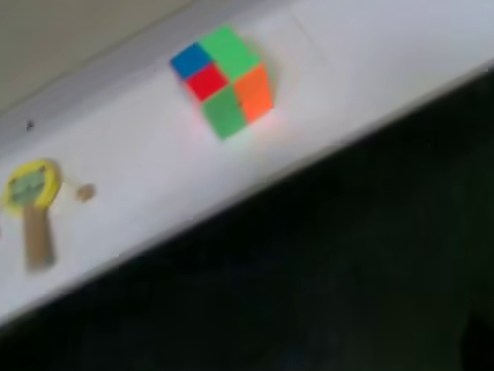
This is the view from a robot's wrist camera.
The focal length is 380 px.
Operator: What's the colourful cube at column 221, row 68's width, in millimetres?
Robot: My estimate is 50 millimetres.
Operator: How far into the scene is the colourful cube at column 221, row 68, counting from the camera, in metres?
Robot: Maybe 0.254 metres.
